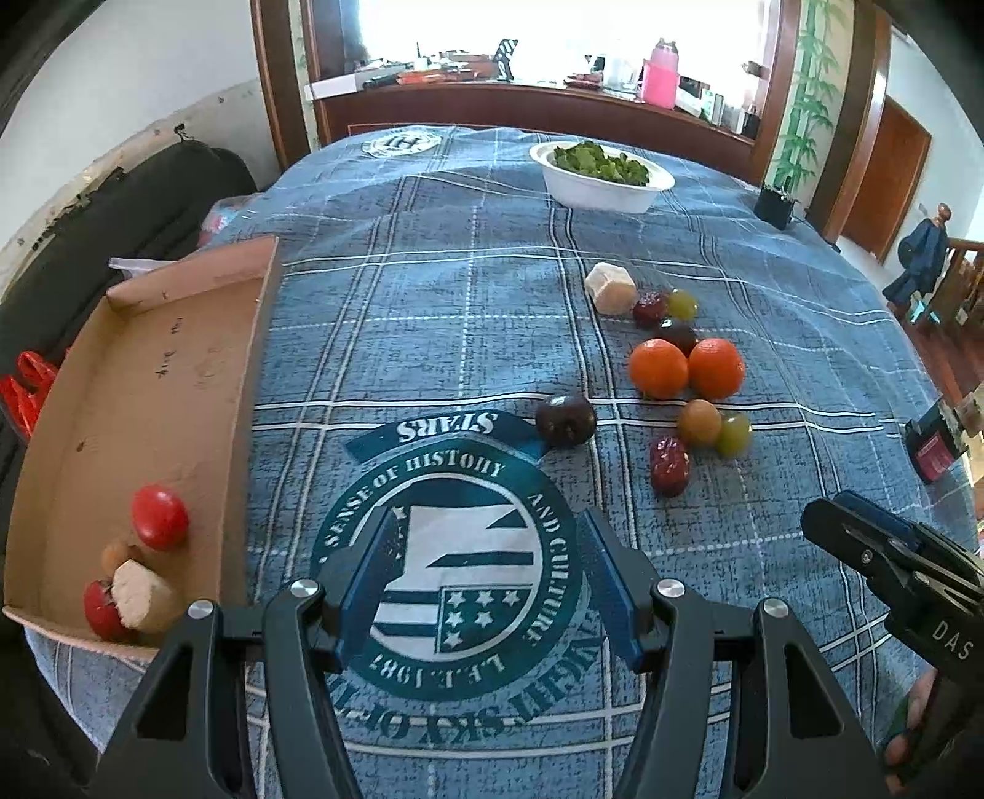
Input: If the left and right halves of the photo were swapped, would the red date near [669, 466] end up in the right half?
Output: No.
Input: Moving your eyes upward from the bottom of the picture, which do you hit first: the pale chunk near [611, 287] or the dark plum near [564, 420]?
Output: The dark plum.
Input: A person stands in front of the camera, facing it. Which of their hands, right or left, is nearer to the red date near [669, 466]?
Output: Left.
